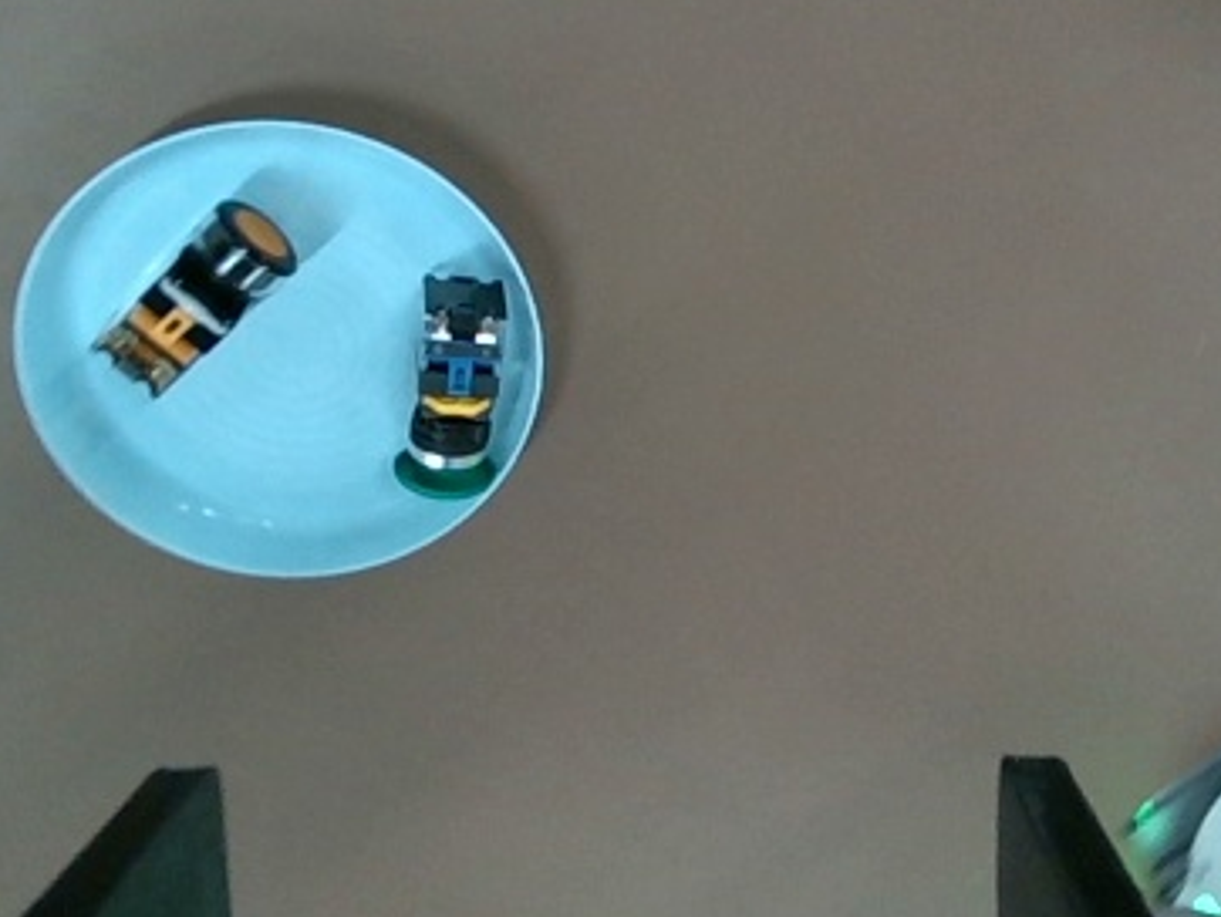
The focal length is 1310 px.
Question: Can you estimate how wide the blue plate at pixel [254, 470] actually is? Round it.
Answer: 0.19 m

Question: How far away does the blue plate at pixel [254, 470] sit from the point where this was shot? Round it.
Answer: 0.51 m

